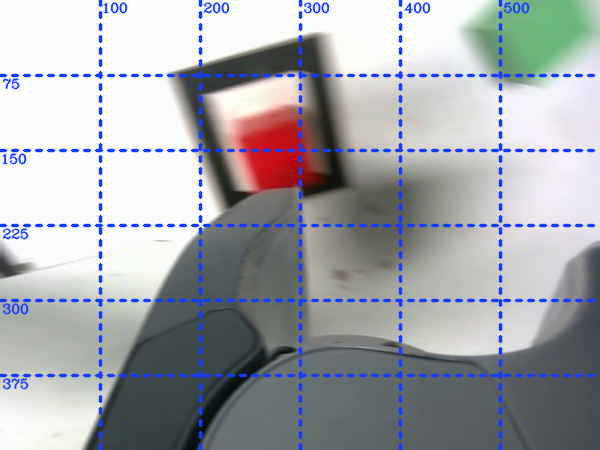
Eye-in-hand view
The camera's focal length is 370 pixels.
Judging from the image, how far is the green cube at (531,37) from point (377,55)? It's about 8.3 cm.
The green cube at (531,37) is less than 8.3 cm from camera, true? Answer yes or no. no
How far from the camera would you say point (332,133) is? Estimated at 25.2 cm.
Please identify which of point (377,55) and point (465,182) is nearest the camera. point (377,55)
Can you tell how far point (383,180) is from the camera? 27.3 cm or so.
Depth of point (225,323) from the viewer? Depth: 7.1 cm.
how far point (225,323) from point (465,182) I get 25.8 cm.
